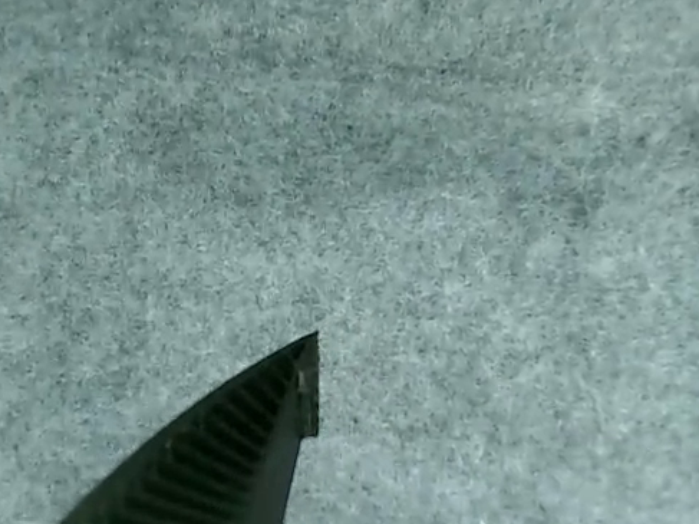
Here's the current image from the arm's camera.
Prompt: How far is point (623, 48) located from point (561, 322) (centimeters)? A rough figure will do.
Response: 7 centimeters.

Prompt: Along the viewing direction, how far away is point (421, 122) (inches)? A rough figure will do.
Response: 6 inches.

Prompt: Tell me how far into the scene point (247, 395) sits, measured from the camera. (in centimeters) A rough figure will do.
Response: 11 centimeters.

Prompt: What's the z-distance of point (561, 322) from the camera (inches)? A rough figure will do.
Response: 6 inches.

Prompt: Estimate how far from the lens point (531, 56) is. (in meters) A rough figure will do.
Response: 0.15 meters.

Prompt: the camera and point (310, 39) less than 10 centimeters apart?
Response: No.

